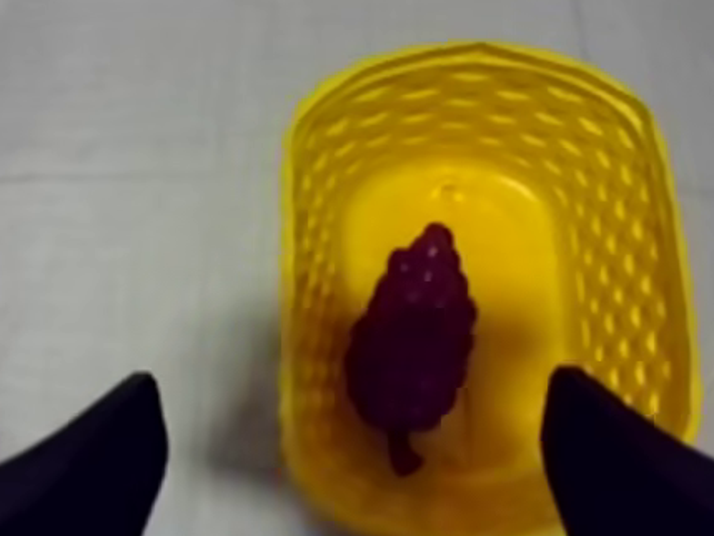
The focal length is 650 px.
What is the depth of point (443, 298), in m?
0.315
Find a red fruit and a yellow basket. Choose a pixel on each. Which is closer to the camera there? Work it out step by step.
Red fruit: pixel (413, 328), depth: about 30.3 cm
Yellow basket: pixel (483, 138), depth: about 34.9 cm
Comparison: 30.3 < 34.9
Closer to the camera: red fruit
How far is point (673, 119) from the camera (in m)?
0.400
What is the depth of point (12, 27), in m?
0.390
